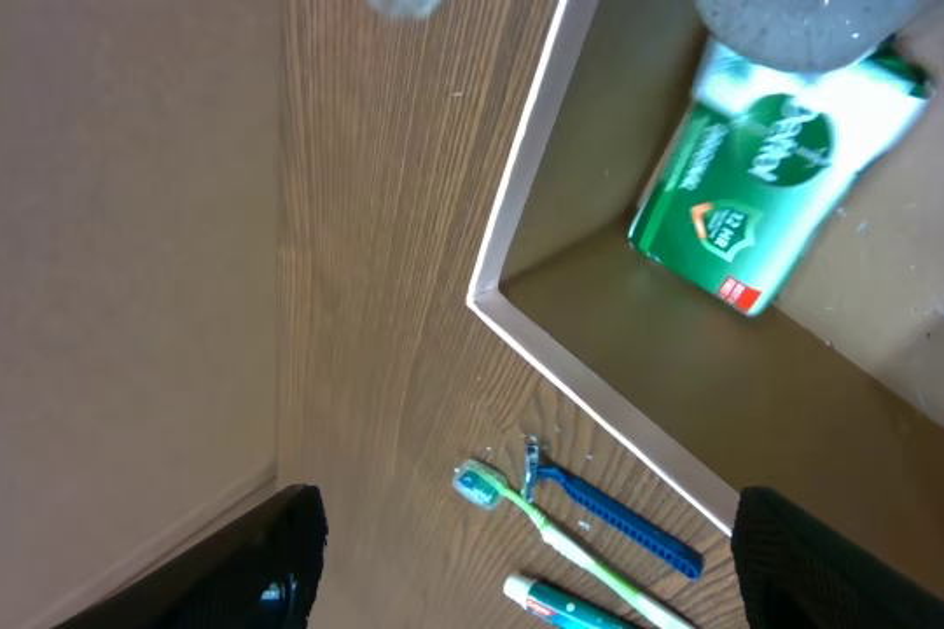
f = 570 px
distance gripper fingertips→the blue razor? (in centimeters)
=> I estimate 24.5 centimeters.
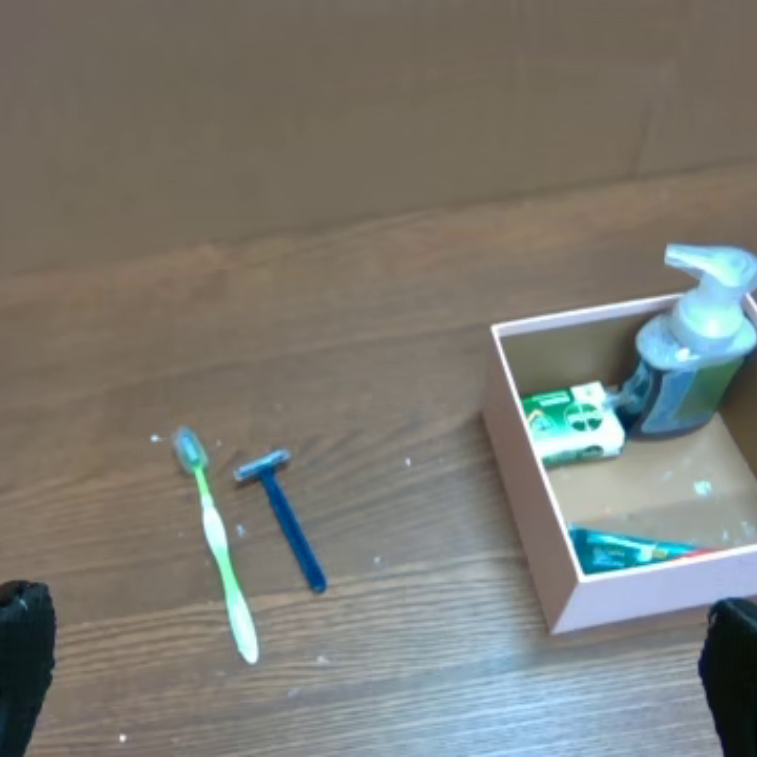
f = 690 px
distance gripper fingertips→the blue razor? (in centimeters)
=> I estimate 43.8 centimeters.
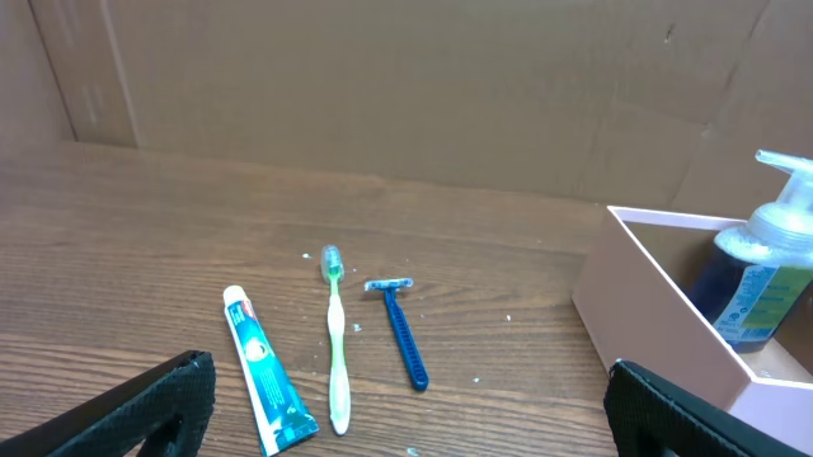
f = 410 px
distance gripper fingertips→the blue razor? (in centimeters)
=> I estimate 27.8 centimeters.
